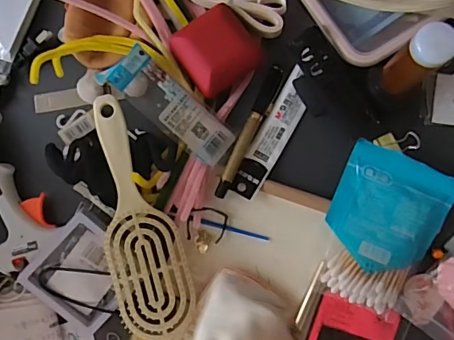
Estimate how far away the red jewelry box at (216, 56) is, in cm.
43.7
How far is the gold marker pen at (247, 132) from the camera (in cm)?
44.1
